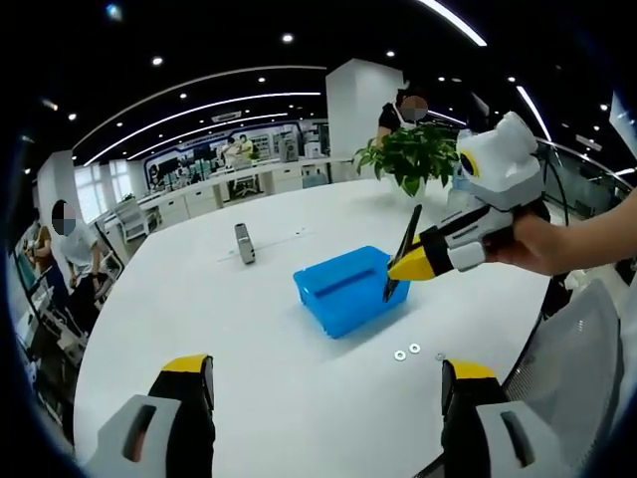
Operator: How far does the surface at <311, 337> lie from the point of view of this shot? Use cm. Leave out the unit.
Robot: 29.1
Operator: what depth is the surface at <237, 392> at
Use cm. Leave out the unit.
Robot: 20.9
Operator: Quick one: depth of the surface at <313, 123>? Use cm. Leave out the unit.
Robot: 458.4
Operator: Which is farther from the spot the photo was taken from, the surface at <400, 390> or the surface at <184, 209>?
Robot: surface at <184, 209>
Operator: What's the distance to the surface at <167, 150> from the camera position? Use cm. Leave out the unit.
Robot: 381.5
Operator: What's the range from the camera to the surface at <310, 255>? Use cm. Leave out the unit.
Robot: 49.1
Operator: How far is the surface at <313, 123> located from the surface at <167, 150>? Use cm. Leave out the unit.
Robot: 399.7
